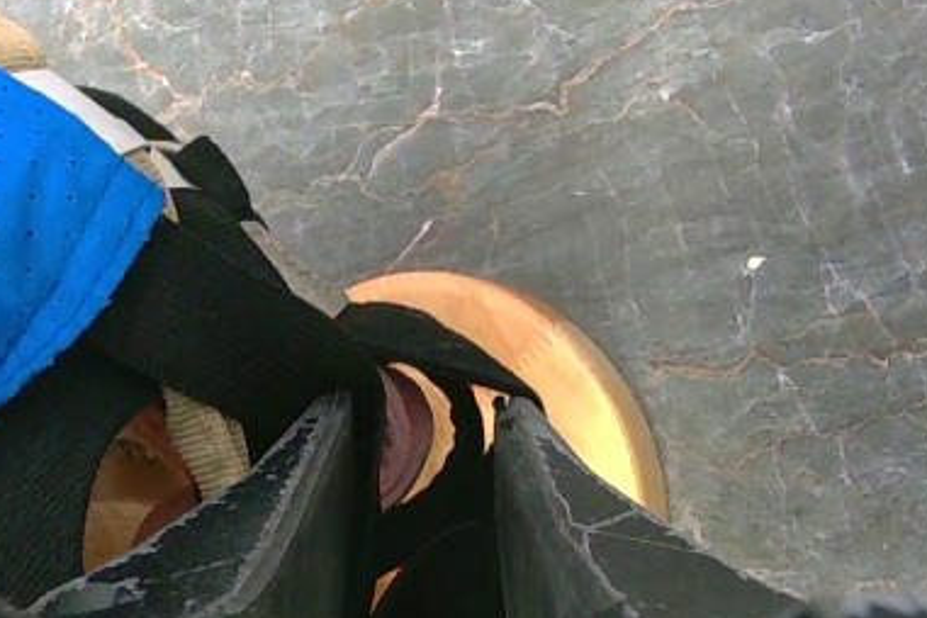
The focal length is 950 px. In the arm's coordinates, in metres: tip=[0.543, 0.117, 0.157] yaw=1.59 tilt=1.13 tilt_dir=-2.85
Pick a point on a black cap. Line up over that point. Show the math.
Black cap: at (229, 319)
Spot straight below the gripper: (432, 429)
Gap right in the picture ≈ -0.010 m
Gap up in the picture ≈ 0.013 m
Picture right, in the arm's axes = (cos(yaw), sin(yaw)) = (cos(1.59), sin(1.59)) = (-0.019, 1.000)
Picture up, in the arm's axes = (-sin(yaw), cos(yaw)) = (-1.000, -0.019)
Move = gap right · picture right + gap up · picture up = -0.010 · (-0.019, 1.000) + 0.013 · (-1.000, -0.019) = (-0.013, -0.010) m
New position = tip + move = (0.543, 0.117) + (-0.013, -0.010) = (0.530, 0.107) m
Length of the move = √((-0.013)² + (-0.010)²) = 0.016 m
Already lined up (within 0.02 m)? 0.016 < 0.02, so yes
